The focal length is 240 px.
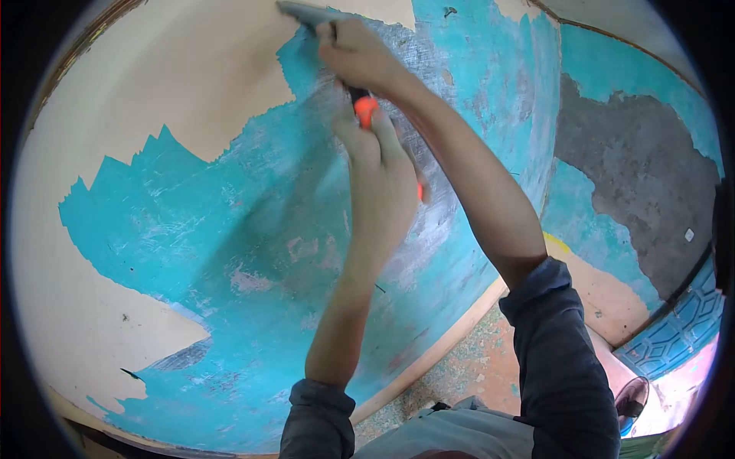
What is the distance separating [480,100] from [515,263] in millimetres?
505

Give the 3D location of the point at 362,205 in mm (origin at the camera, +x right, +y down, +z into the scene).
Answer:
(-8, -26, 190)

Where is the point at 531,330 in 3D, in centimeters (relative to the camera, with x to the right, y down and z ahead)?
(16.6, 9.8, 19.0)

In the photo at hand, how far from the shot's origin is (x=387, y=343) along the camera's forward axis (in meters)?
0.888

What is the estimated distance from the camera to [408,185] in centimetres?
17.9

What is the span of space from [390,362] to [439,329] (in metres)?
0.412

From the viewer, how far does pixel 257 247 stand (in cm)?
35.9

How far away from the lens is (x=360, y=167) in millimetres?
180

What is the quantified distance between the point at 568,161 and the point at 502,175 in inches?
64.86

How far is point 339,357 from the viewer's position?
0.874ft

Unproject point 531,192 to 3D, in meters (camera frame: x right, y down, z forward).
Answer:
(1.015, -0.281, 1.228)

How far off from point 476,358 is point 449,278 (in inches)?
58.17

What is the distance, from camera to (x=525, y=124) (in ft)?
2.425

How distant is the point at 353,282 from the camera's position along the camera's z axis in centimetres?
21.7

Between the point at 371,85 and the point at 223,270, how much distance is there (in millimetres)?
342

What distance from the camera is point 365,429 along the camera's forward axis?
1.542 metres

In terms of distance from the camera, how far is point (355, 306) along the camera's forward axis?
0.752 feet

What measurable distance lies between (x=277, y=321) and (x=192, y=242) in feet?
0.866
